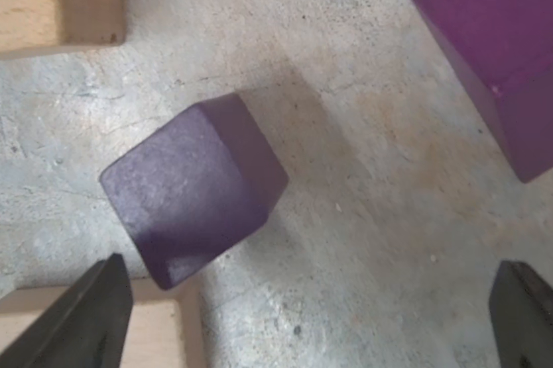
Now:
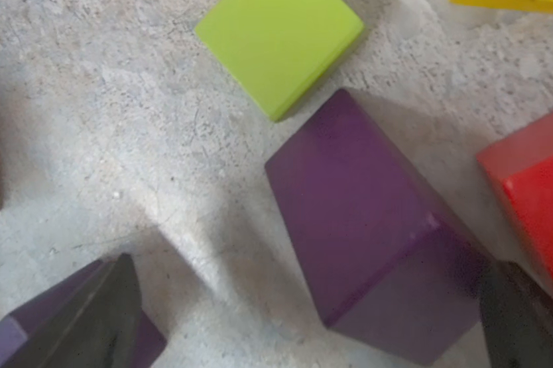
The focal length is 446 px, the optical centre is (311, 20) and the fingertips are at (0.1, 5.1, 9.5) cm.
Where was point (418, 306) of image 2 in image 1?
out of view
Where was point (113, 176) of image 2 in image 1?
[243, 13]
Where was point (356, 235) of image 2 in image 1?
[525, 34]
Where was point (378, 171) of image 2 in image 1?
out of view
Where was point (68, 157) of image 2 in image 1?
out of view
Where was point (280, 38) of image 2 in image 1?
out of view
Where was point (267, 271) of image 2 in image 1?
[394, 101]
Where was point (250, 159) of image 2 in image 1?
[383, 0]
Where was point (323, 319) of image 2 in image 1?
[489, 105]
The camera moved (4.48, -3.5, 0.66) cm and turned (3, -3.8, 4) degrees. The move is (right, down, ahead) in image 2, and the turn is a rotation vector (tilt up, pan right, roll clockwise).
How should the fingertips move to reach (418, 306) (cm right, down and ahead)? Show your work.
Same point in image 1: out of view, so can't triangulate
Estimated depth ≈ 9.1 cm
Right of the camera ≈ 2.2 cm
Down from the camera ≈ 5.4 cm
From the fingertips = (right, down, depth) - fingertips = (2.2, 5.4, 9.1) - (0.1, 5.1, 9.5) = (2.1, 0.3, -0.4) cm
Between the fingers? maybe
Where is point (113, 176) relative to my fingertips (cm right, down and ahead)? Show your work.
Same point in image 1: (243, 13)
Lens distortion: small
Without the rotation = (243, 13) rotated by (-3, 3.8, -4) degrees = (273, 40)
Parallax in x = 273 - 113 = 160 px
Pixels from centre = 273 - 311 = -38 px
Depth = (focal length * move right - pixels from centre * move ahead) / parallax = (446 * 4.48 - (-38) * 0.66) / 160 = (1998.08 - (-25.08)) / 160 = 2023.16 / 160 = 12.6 cm
Right of the camera ≈ -5.6 cm
Down from the camera ≈ 4.1 cm
From the fingertips = (right, down, depth) - fingertips = (-5.6, 4.1, 12.6) - (0.1, 5.1, 9.5) = (-5.7, -1.0, 3.1) cm
Between the fingers? no
